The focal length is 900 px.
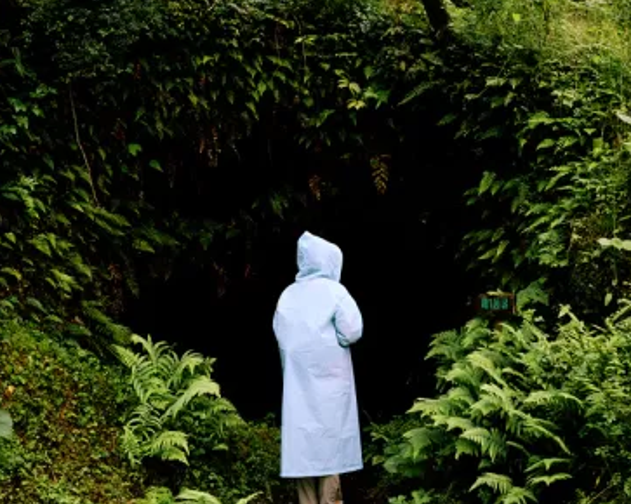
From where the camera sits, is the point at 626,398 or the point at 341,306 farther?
the point at 341,306

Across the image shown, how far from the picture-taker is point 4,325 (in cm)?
746

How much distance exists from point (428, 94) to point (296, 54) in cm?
156

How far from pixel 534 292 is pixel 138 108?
4.30m

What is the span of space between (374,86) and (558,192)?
2.47 meters

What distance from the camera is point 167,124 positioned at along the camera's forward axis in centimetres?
928

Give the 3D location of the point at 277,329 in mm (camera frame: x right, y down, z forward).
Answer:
(-372, 755, 8712)

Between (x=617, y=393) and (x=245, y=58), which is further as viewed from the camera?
(x=245, y=58)

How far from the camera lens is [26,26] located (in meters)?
8.60

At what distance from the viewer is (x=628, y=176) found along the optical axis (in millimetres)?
8727

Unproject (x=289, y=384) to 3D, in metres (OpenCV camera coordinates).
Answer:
(-0.25, 1.27, 8.51)

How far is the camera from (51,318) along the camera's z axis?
8070 mm

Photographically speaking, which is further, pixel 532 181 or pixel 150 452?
pixel 532 181

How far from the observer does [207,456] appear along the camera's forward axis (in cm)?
824

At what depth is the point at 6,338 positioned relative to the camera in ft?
24.2

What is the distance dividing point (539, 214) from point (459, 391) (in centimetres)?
226

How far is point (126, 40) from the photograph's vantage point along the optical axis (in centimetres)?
873

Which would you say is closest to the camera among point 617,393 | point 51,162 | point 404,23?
point 617,393

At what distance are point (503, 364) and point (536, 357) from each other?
479 mm

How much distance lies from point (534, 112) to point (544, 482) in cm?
417

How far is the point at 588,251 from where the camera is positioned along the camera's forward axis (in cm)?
842

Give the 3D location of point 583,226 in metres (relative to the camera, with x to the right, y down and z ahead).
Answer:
(2.55, -0.24, 8.58)

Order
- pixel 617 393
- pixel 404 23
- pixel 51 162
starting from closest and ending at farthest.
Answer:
pixel 617 393 → pixel 51 162 → pixel 404 23
